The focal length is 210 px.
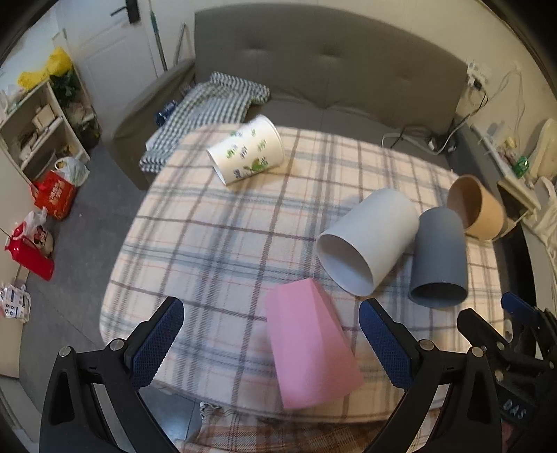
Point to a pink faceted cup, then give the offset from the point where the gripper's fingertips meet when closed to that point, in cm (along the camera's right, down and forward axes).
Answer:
(310, 345), offset (2.8, 3.9, 0.4)

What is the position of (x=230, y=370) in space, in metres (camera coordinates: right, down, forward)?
(-0.037, 0.123, 0.171)

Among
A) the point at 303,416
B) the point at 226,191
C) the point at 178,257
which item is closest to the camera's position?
the point at 303,416

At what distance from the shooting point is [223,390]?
0.161m

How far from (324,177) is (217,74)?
0.799 meters

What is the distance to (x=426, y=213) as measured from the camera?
203mm

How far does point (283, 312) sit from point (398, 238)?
0.396ft

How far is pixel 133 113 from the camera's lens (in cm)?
53.9

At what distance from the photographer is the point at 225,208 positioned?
0.255 metres

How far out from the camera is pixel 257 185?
0.273 m

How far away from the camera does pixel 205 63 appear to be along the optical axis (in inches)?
26.35

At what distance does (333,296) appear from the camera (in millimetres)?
207

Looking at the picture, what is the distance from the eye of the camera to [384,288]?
210mm

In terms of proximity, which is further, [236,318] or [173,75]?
[173,75]

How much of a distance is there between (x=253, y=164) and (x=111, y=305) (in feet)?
0.793

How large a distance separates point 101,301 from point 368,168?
102.3 centimetres

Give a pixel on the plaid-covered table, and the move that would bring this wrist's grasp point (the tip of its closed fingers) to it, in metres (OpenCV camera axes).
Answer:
(216, 223), offset (-0.063, -0.053, 0.115)

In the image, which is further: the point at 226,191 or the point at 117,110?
the point at 117,110

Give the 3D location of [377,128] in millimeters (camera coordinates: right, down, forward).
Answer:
(425, -439, 691)
